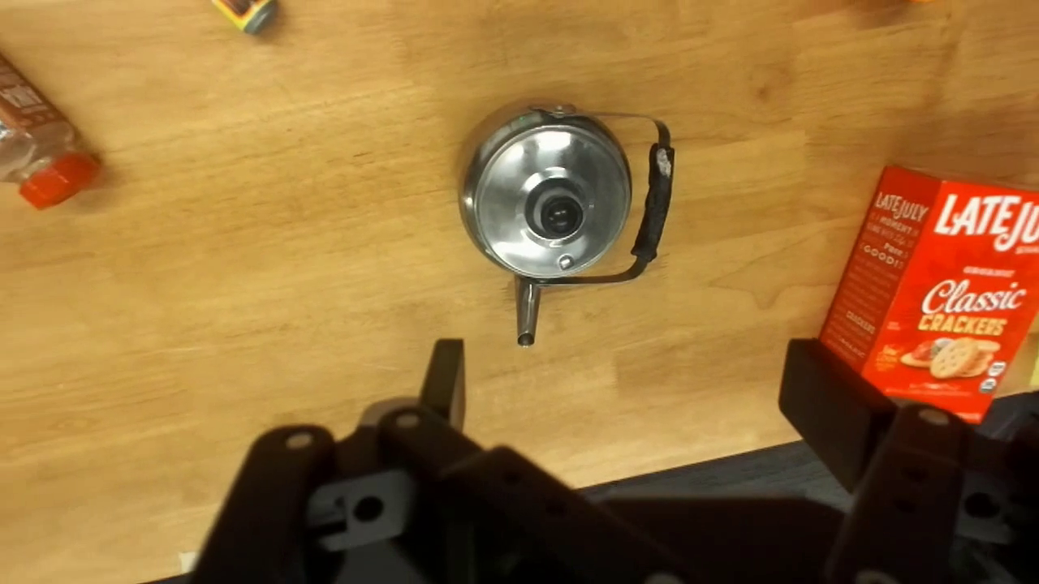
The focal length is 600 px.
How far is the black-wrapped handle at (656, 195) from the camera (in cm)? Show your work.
Actual size ~ 7.7 cm
Edge pixels: (644, 262), (665, 145)
Apparent size = sqrt((665 - 644)**2 + (262 - 145)**2) = 119 px
Distance = focal length * actual size / apparent size = 600 * 7.7 / 119 = 38.8 cm
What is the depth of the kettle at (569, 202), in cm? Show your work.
Actual size ~ 13.6 cm
Edge pixels: (477, 245), (674, 155)
Apparent size = sqrt((674 - 477)**2 + (245 - 155)**2) = 217 px
Distance = focal length * actual size / apparent size = 600 * 13.6 / 217 = 37.6 cm
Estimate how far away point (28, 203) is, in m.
0.392
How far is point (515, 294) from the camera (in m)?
0.467
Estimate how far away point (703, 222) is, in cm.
46.4
